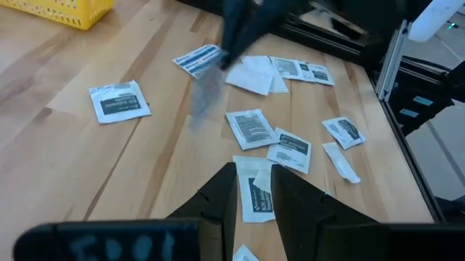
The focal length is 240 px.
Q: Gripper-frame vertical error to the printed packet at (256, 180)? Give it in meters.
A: Down 0.073 meters.
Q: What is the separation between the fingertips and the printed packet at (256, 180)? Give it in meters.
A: 0.134 meters.
